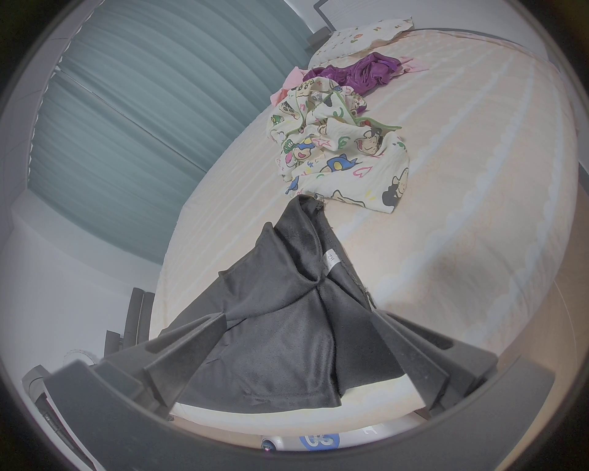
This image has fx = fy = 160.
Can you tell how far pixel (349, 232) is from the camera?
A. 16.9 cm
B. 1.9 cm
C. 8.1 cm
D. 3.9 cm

A. 16.9 cm

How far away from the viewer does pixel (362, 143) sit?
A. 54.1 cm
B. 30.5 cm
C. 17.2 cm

C. 17.2 cm

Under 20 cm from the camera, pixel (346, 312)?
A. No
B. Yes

B. Yes

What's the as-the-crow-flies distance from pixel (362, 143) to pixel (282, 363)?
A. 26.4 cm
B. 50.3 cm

A. 26.4 cm

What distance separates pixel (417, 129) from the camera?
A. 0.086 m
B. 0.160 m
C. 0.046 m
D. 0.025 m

B. 0.160 m

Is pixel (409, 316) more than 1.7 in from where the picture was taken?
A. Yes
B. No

A. Yes

